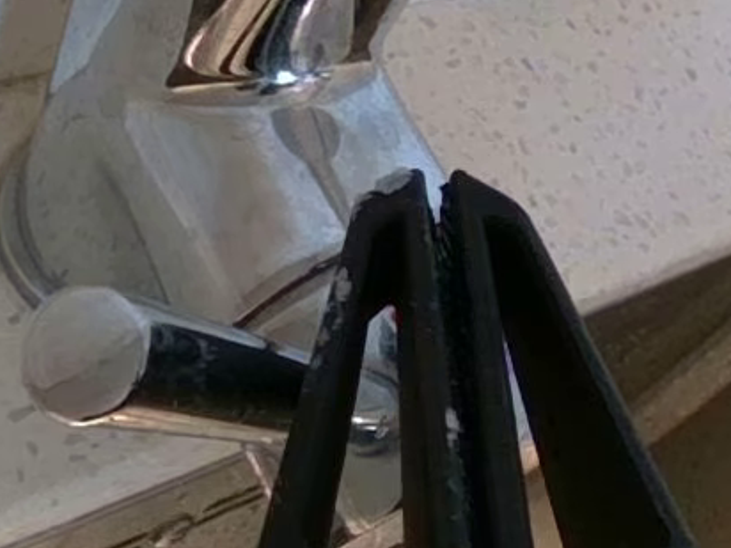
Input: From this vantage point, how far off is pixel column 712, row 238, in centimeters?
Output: 34.2 cm
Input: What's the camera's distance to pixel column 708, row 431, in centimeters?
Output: 45.0 cm
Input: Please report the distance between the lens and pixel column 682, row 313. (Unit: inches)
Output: 14.6 in
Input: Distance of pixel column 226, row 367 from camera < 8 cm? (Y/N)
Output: N
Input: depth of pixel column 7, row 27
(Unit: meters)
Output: 0.257 m
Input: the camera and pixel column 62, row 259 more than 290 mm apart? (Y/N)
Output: N
